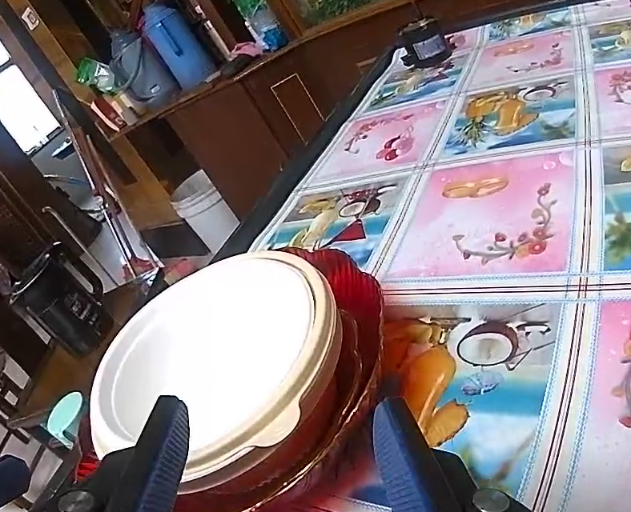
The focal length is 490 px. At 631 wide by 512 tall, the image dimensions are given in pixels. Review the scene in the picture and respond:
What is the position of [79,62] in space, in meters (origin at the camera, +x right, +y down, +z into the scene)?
(-1.018, -0.873, 1.874)

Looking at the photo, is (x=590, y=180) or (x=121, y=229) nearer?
(x=590, y=180)

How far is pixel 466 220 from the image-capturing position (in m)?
0.332

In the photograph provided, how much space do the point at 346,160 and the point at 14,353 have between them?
3.446 feet

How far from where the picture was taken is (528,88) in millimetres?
438

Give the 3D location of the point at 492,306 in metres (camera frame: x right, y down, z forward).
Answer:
(0.099, 0.027, 0.260)

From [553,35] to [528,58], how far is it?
7.4cm

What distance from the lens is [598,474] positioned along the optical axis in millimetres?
159

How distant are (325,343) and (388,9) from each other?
1336 mm

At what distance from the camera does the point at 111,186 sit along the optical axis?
2218 millimetres

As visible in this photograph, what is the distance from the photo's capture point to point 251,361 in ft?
0.779

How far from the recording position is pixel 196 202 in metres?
2.025

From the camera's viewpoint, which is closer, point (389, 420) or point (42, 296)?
point (389, 420)

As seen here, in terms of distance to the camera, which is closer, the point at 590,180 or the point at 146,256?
the point at 590,180

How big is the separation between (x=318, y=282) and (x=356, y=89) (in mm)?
521

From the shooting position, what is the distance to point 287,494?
0.625 ft

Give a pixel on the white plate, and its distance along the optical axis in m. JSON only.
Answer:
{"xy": [211, 359], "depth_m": 0.258}

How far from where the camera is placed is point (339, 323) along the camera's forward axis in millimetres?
220
